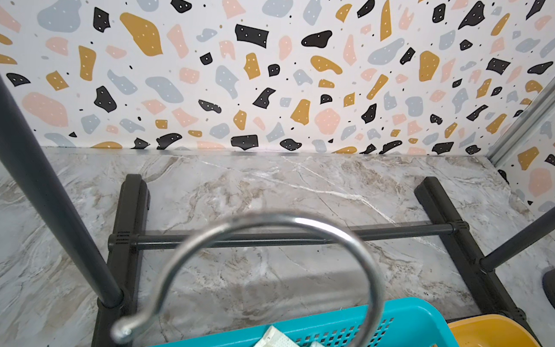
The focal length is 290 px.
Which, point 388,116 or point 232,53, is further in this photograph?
point 388,116

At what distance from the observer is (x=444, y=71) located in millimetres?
567

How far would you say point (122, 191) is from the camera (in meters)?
0.444

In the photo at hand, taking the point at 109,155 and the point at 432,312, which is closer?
the point at 432,312

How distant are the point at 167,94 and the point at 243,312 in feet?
1.134

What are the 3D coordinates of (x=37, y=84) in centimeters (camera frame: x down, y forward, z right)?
(-11.6, 43.9, -34.5)

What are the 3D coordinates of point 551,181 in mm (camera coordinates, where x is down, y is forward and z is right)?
(20, 624, 597)

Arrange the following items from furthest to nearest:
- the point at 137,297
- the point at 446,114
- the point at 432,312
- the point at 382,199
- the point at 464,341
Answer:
the point at 446,114
the point at 382,199
the point at 464,341
the point at 137,297
the point at 432,312

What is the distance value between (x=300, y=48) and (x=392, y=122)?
0.262 m

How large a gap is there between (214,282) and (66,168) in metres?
0.317

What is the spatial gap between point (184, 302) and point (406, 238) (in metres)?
0.396

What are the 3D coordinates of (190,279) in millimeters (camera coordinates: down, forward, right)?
(142, 395, -123)

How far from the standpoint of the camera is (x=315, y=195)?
1.822 ft

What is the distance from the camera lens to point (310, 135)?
0.606m

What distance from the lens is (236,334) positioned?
0.869 ft

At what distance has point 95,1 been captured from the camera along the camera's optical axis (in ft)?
1.294

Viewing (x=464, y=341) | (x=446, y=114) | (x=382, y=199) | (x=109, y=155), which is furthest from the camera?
(x=446, y=114)

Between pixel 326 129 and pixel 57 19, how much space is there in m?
0.442

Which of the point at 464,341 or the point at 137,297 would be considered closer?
the point at 137,297

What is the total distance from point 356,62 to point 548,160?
0.496m

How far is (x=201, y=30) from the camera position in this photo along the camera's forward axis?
44.5 cm

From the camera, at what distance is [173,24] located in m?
0.431

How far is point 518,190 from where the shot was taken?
2.249ft
